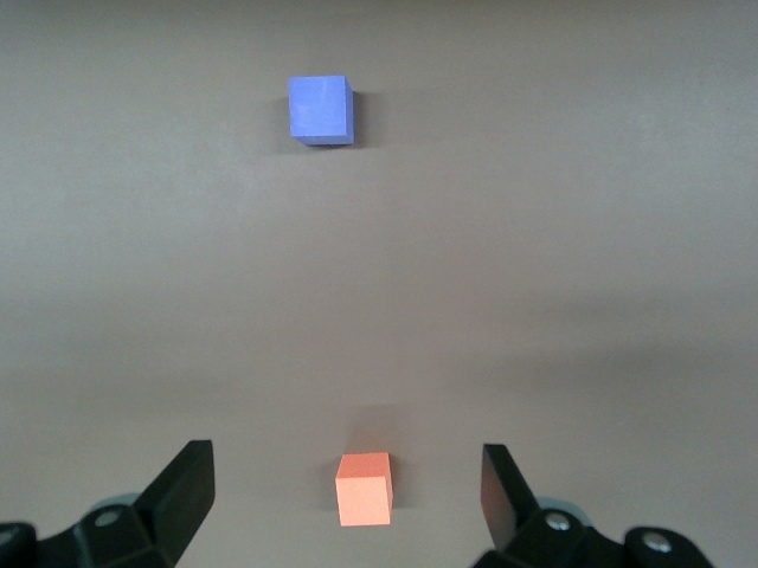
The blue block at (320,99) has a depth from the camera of 47.3 cm.
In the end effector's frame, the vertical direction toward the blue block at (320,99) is up.
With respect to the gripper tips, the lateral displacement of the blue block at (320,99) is 5.0 cm left.
